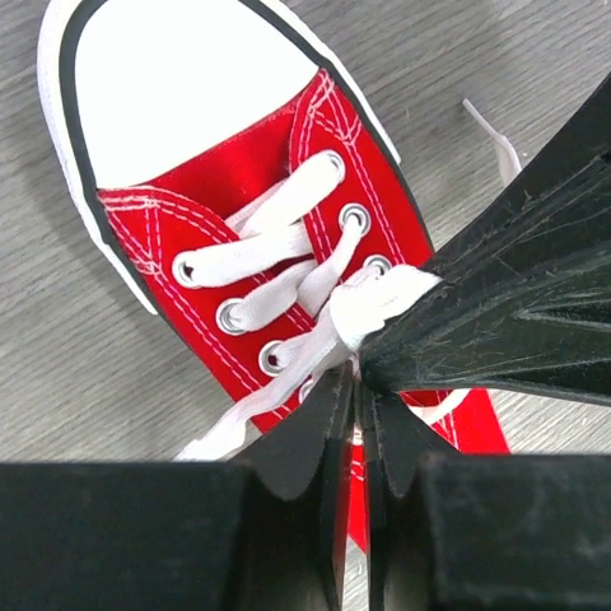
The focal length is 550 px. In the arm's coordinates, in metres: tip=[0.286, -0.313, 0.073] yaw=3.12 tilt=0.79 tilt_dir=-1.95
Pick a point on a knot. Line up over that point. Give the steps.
Knot: pixel (386, 297)
Going straight down, the gripper lands at: (302, 336)
Gap right in the picture ≈ -0.006 m (as if seen from straight overhead; perspective puts the point's pixel right of the landing spot)
Gap up in the picture ≈ 0.026 m
Picture right, in the arm's axes = (cos(yaw), sin(yaw)) = (cos(3.12), sin(3.12)) = (-1.000, 0.022)
Picture up, in the arm's axes = (-sin(yaw), cos(yaw)) = (-0.022, -1.000)
Move = gap right × picture right + gap up × picture up = -0.006 × (-1.000, 0.022) + 0.026 × (-0.022, -1.000) = (0.005, -0.026) m
Target = tip + move = (0.286, -0.313) + (0.005, -0.026) = (0.291, -0.339) m
Distance to move = √(0.005² + (-0.026)²) = 0.026 m
Lined up to begin with (within 0.02 m)? 0.026 ≥ 0.02, so no
